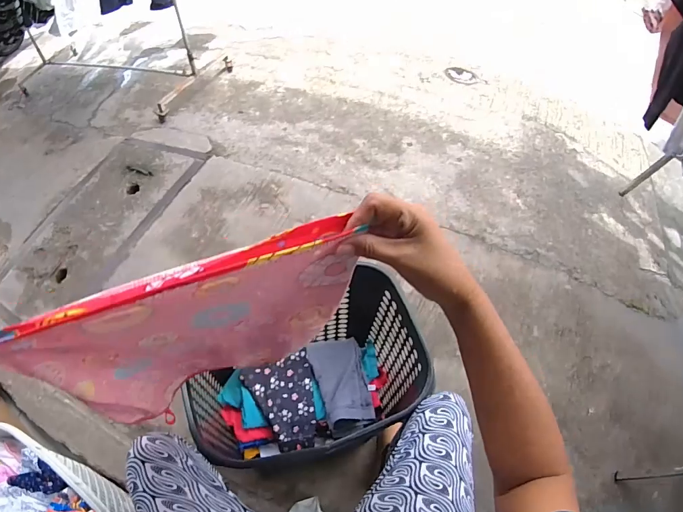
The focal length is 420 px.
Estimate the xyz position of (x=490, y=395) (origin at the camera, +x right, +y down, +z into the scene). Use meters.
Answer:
(0.137, 0.117, 0.337)

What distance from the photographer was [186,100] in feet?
6.180

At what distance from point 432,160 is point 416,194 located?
0.235 m

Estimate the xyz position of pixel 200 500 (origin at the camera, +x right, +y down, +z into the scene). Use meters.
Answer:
(-0.172, 0.324, 0.457)

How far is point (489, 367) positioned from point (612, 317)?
1.235 metres

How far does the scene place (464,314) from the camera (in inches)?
13.17

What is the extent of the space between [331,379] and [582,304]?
971mm

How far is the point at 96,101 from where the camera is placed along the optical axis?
199.7 centimetres

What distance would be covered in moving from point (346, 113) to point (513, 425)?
1.706 meters

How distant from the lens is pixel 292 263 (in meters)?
0.340

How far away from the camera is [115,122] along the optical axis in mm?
1817

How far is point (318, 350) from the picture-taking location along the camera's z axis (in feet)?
3.091

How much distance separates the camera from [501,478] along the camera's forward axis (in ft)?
1.062

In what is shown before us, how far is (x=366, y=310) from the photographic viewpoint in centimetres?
93.7

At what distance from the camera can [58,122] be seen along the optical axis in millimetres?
1881

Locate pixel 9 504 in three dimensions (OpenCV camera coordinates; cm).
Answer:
(-56.8, 44.7, 46.3)
